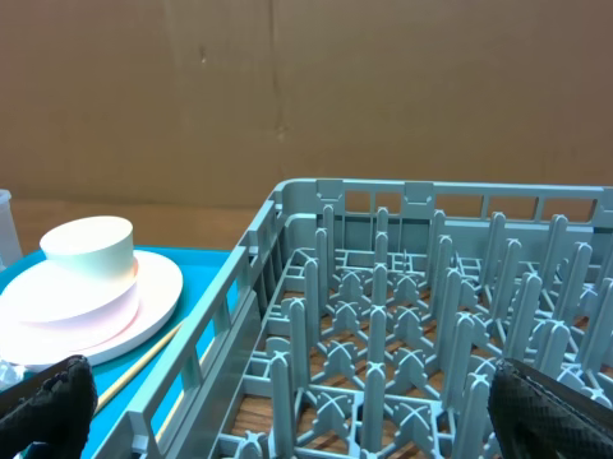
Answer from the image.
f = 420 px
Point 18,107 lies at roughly 26.0 in from the camera.
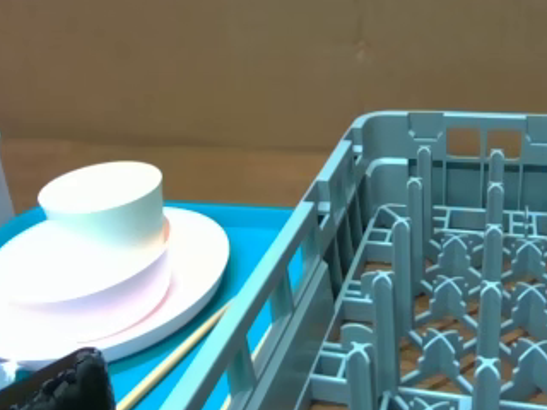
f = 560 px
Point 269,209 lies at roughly 20.1 in from the camera.
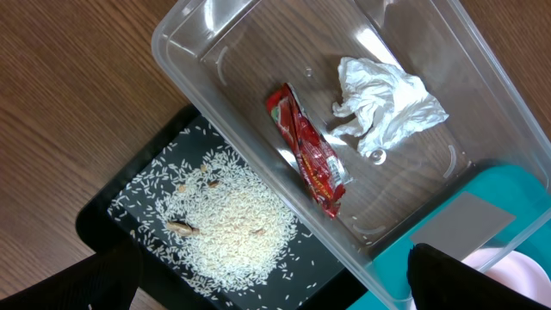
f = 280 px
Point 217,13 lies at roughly 10.2 in from the camera.
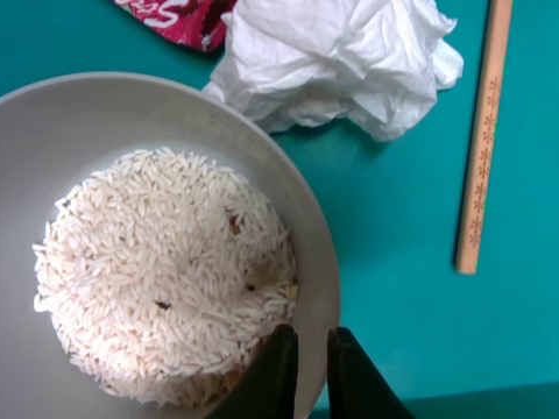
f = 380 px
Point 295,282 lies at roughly 5.3 in from the camera.
